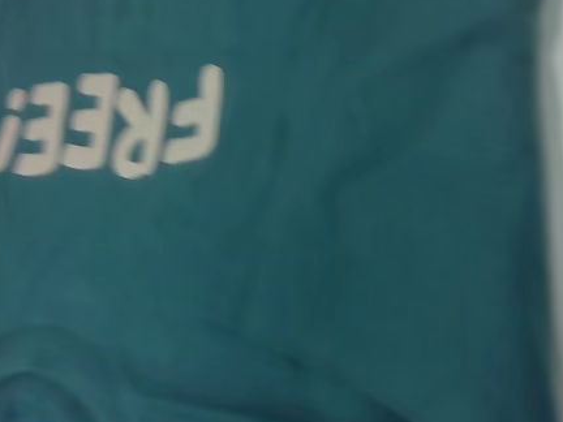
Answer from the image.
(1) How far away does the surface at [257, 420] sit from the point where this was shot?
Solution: 12.6 inches
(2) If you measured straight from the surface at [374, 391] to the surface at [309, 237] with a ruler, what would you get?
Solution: 2.7 inches
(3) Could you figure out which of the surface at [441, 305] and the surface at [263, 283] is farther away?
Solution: the surface at [263, 283]
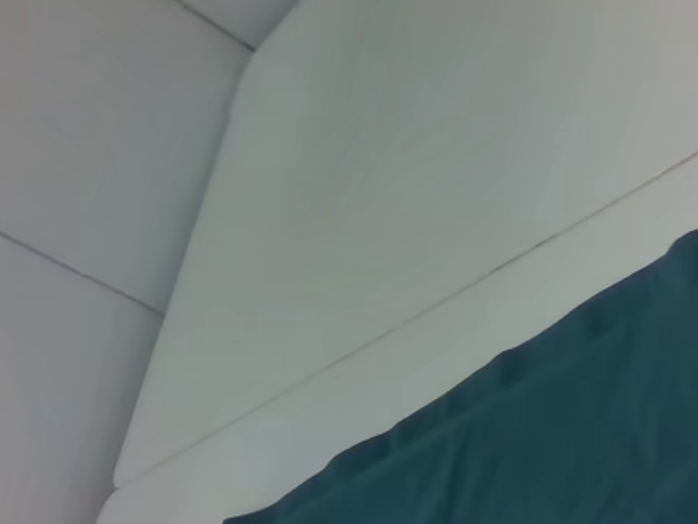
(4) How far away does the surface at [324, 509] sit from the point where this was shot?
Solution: 22.3 inches
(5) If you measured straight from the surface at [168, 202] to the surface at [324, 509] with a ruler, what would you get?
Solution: 26.0 inches
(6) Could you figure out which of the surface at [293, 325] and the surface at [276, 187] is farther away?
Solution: the surface at [276, 187]
